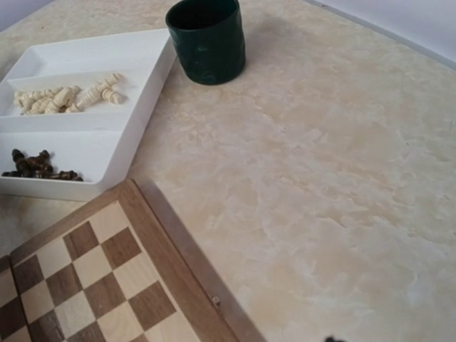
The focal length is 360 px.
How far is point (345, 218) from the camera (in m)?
0.310
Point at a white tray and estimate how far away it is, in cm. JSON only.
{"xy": [94, 142], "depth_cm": 42.1}
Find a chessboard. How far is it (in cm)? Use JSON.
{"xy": [105, 276], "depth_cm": 29.0}
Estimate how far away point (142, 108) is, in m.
0.409
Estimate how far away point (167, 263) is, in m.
0.288
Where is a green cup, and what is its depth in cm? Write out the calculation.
Pixel: (203, 51)
Edge pixels: (174, 46), (243, 36)
Span in the image = √((243 − 174)² + (46 − 36)²) = 70 px
Actual span ≈ 8.2 cm
Depth = focal length × actual span / span in the image = 360 × 8.2 / 70 = 42.2 cm
